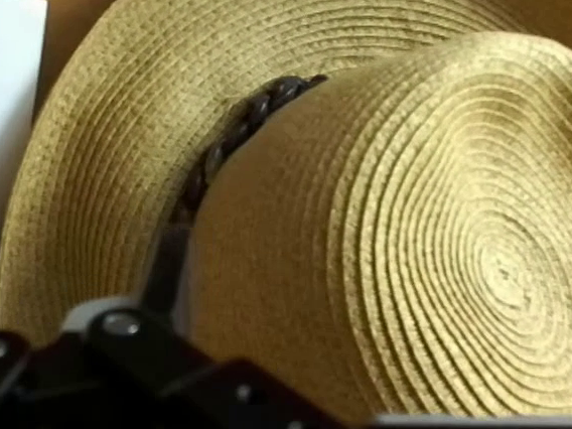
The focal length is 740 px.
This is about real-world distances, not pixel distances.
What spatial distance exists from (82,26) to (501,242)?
17.0 cm

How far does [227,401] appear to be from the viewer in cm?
9.1

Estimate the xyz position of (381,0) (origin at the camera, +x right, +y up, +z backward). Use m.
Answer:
(0.041, 0.092, -0.314)

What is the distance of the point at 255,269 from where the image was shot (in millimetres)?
218

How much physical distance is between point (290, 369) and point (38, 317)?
0.109 metres

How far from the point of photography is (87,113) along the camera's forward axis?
0.897ft

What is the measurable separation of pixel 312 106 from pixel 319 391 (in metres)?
0.089

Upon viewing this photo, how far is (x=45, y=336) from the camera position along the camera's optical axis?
271 mm

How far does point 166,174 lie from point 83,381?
0.569ft

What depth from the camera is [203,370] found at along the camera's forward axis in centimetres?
9.9

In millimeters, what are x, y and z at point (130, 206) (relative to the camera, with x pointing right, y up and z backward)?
(-58, 3, -275)

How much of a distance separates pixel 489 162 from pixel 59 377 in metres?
0.178

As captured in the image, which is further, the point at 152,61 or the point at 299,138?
the point at 152,61

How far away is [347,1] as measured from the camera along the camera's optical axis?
1.014 ft

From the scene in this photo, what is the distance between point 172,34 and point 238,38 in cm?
2.7

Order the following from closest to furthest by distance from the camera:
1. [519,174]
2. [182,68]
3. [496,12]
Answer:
[519,174] → [182,68] → [496,12]

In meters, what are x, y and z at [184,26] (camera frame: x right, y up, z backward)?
(-0.039, 0.073, -0.282)

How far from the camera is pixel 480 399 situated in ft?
0.672

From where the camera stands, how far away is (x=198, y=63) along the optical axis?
0.285 m

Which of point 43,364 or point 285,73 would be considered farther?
point 285,73

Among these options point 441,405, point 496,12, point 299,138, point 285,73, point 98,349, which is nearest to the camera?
point 98,349

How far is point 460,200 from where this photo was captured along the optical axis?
0.233 meters
